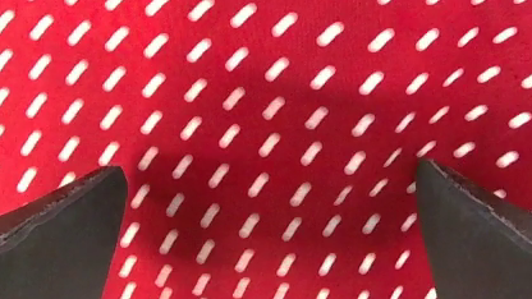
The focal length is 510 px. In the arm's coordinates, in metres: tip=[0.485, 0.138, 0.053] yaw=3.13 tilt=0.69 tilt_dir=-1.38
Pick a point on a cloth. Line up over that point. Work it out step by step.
Cloth: pixel (253, 21)
Going straight down, the gripper lands at: (268, 173)
Offset right in the image: about -0.003 m
Offset up in the image: about 0.045 m
Image right, in the arm's axes = (cos(yaw), sin(yaw)) = (cos(3.13), sin(3.13)) = (-1.000, 0.012)
Image up, in the arm's axes = (-sin(yaw), cos(yaw)) = (-0.012, -1.000)
Move = offset right * image right + offset up * image up = -0.003 * (-1.000, 0.012) + 0.045 * (-0.012, -1.000) = (0.002, -0.045) m
Goal = tip + move = (0.485, 0.138) + (0.002, -0.045) = (0.487, 0.093) m
Distance to move = sqrt(0.002^2 + (-0.045)^2) = 0.045 m
Lined up to begin with (within 0.02 m)? 0.045 >= 0.02, so no
